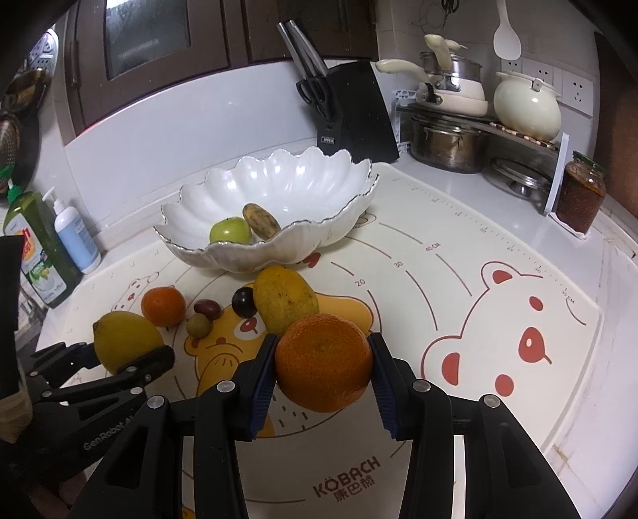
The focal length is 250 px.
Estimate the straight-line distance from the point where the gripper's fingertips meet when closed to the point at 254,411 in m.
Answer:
0.066

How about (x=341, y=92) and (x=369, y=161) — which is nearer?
(x=369, y=161)

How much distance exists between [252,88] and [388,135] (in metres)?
0.292

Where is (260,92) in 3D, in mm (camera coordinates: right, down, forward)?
(-121, -355, 373)

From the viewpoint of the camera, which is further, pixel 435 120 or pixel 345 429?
pixel 435 120

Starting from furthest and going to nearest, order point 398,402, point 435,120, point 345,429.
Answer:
point 435,120
point 345,429
point 398,402

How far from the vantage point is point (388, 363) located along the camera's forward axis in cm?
8.7

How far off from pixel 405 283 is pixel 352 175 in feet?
0.588

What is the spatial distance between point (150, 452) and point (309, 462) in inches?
4.62

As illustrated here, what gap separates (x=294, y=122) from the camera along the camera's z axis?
447 millimetres

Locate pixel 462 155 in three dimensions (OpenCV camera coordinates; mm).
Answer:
(300, -254, 420)

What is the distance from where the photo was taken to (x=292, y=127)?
453 mm

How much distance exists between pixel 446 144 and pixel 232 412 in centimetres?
55.6

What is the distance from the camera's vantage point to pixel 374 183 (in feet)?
0.805

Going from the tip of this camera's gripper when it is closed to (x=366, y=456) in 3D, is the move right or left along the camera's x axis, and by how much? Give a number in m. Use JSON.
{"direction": "right", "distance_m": 0.027}

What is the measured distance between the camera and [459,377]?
15.5 centimetres

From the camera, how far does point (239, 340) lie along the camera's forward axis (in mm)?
201

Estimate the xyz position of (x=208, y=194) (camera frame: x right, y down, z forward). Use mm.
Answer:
(-184, -129, 353)

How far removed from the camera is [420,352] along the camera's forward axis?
0.176 m

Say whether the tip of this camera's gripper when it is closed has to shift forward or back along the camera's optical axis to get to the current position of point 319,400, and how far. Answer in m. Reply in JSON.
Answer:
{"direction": "back", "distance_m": 0.041}

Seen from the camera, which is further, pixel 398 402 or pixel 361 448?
pixel 361 448

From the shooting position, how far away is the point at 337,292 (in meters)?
0.233

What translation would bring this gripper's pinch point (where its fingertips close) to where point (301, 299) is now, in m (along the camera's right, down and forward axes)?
(-0.017, -0.018, 0.059)

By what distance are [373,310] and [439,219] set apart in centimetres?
18.8

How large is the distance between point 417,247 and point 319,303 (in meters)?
0.135

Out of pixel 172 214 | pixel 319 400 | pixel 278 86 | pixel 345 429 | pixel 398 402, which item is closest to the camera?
pixel 398 402

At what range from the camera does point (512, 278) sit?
8.60 inches
